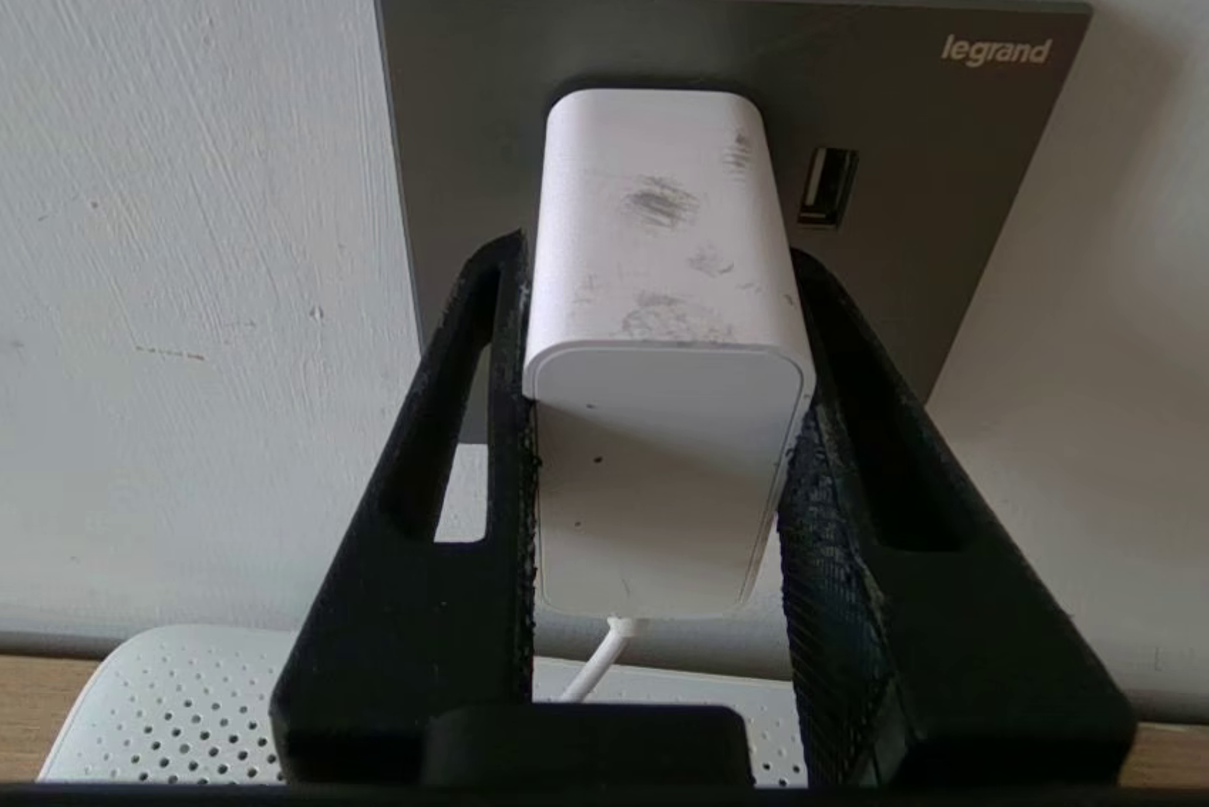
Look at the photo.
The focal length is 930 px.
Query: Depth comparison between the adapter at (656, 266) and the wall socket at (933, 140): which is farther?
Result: wall socket
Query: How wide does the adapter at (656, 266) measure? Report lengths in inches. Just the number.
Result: 1.1
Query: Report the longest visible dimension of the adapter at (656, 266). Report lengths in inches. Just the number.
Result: 2.7
